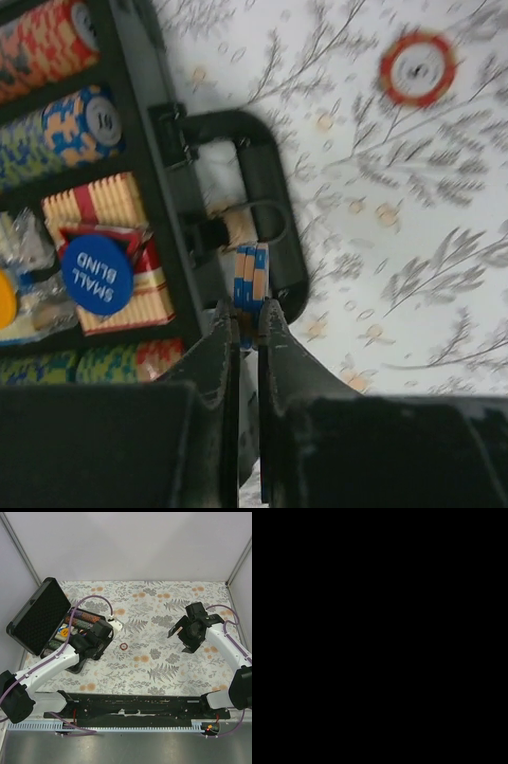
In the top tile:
Operator: Quick one: depth of the handle at (278, 212)?
Robot: About 25.2 cm.
Operator: Quick one: depth of the card box at (109, 202)?
Robot: About 24.1 cm.
Operator: Quick one: depth of point (61, 103)?
Robot: About 23.5 cm.
Operator: Quick one: depth of point (173, 201)?
Robot: About 23.9 cm.
Operator: Quick one: depth of point (485, 370)?
Robot: About 25.0 cm.
Operator: Quick one: depth of point (120, 191)?
Robot: About 23.8 cm.
Operator: What distance separates point (324, 217) from the camera?
Robot: About 26.3 cm.
